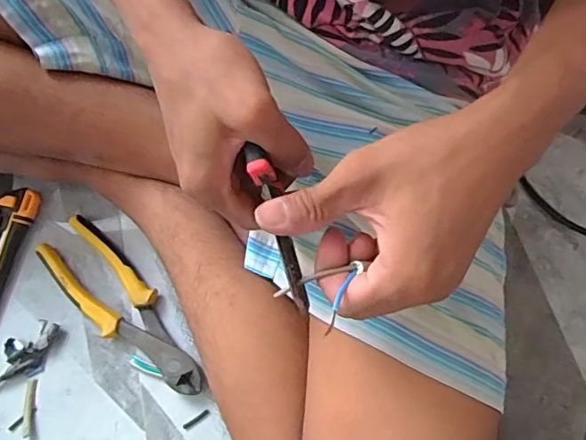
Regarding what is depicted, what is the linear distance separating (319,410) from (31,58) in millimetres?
337

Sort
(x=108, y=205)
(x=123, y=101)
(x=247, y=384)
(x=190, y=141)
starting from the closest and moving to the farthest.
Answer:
(x=190, y=141)
(x=247, y=384)
(x=123, y=101)
(x=108, y=205)

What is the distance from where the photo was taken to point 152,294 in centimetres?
46.0

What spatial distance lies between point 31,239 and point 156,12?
31.2cm

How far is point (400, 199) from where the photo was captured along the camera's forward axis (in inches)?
9.16

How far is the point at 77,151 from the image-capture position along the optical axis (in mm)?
417

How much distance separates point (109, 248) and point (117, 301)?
4.9 centimetres

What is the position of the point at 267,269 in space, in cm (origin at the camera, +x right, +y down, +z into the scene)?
(-2.0, 3.8, 38.3)

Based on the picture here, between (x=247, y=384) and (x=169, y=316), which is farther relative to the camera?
(x=169, y=316)

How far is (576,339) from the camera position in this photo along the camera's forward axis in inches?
17.40

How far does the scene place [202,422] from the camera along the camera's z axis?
17.22 inches

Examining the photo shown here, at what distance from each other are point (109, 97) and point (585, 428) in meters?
0.484

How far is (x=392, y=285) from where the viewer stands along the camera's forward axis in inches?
9.08

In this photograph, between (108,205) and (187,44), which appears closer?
(187,44)

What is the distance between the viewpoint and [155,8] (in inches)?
10.36

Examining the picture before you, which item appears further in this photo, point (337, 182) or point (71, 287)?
point (71, 287)

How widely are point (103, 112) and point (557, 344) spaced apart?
43.3 centimetres

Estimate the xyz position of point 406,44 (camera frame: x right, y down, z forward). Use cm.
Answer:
(7.5, -11.7, 33.6)

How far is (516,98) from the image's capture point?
0.781 feet

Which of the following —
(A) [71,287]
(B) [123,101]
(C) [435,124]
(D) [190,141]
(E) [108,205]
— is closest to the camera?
(C) [435,124]

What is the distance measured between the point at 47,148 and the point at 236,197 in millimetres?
213

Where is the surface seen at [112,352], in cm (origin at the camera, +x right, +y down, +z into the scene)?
(-16.3, 11.9, 45.8)

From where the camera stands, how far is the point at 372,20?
329 mm
